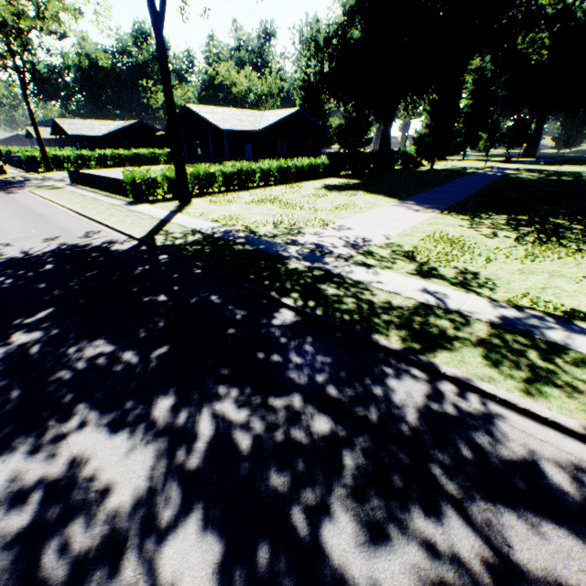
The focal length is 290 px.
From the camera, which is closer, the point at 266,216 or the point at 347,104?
the point at 266,216

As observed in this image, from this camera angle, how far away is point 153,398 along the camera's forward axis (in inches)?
173

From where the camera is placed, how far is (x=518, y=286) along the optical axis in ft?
25.5

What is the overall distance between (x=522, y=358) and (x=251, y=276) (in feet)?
20.3

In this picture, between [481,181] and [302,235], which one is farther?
[481,181]

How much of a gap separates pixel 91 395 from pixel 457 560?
4981mm

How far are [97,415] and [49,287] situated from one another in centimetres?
555

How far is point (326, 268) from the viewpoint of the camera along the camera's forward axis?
8617 mm

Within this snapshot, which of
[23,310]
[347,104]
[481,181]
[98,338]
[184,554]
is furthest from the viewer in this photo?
[347,104]

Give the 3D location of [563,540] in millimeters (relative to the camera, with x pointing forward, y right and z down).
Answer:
(2820, 2604, 2384)

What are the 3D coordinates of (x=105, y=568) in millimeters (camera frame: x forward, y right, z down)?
(2639, -1686, 2478)

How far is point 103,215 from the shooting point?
14961mm

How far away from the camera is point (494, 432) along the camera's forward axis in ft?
12.7

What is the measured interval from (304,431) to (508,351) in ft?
13.1

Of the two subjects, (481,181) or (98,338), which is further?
(481,181)

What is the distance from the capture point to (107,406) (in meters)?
4.25

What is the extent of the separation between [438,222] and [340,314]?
10.4 meters

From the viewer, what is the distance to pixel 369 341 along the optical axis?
18.2 ft

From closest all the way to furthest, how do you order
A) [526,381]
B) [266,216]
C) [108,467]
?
[108,467] → [526,381] → [266,216]

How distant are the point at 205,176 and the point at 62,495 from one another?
2161 centimetres

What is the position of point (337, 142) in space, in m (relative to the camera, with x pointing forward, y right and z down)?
(64.00, 9.70, -32.90)

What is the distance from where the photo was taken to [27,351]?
5.39 meters

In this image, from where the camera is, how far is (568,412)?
4016 mm
